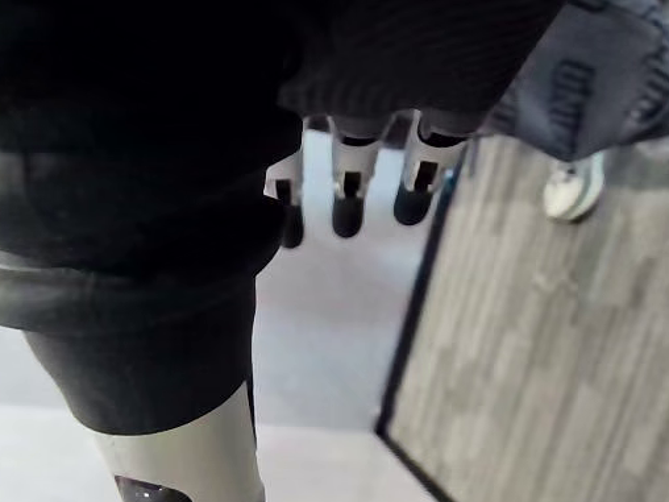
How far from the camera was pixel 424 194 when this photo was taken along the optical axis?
0.17 metres

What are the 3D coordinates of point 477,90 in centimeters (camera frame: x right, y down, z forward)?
(3.0, -3.3, 8.6)

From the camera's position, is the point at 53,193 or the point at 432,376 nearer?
the point at 53,193

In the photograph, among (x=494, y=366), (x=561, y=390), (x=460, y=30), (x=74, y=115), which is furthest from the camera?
(x=494, y=366)

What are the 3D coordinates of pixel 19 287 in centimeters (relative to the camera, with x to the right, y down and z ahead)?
(-4.2, 0.5, 5.2)

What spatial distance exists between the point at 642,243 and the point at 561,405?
33.1 cm

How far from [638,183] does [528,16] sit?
32.56 inches

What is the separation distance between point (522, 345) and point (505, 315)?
0.08m

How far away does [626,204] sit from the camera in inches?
28.94

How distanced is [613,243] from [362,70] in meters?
0.84

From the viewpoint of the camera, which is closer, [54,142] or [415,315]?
[54,142]

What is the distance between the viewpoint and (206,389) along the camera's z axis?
70mm

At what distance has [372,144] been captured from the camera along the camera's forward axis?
149 mm

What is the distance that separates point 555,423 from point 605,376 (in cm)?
14.2

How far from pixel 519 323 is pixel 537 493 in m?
0.34

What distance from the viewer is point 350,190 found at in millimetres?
181

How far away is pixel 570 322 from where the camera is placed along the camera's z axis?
0.79 m

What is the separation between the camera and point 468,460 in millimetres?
972

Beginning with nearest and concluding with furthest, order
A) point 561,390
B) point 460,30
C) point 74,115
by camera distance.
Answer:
point 74,115 → point 460,30 → point 561,390

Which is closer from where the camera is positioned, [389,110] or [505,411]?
[389,110]

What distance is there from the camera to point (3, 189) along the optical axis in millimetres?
43

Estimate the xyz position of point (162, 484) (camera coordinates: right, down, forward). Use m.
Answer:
(-0.033, 0.045, 0.073)

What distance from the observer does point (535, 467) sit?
2.645 ft
